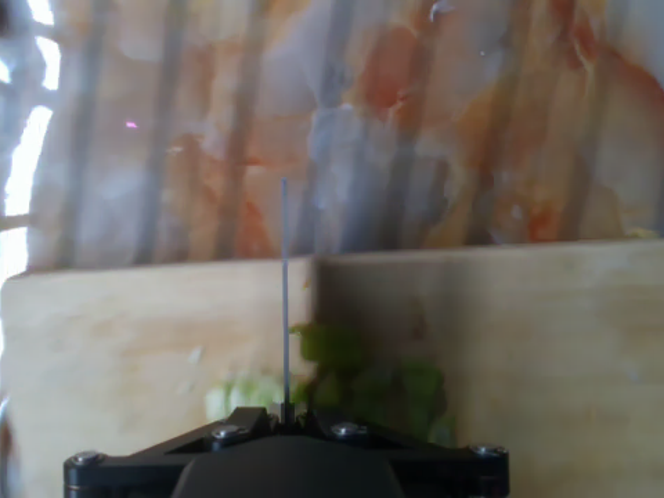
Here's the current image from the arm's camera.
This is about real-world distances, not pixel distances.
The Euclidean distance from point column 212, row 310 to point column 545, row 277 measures 15 cm.
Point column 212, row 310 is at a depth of 29 cm.
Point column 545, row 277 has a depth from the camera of 28 cm.
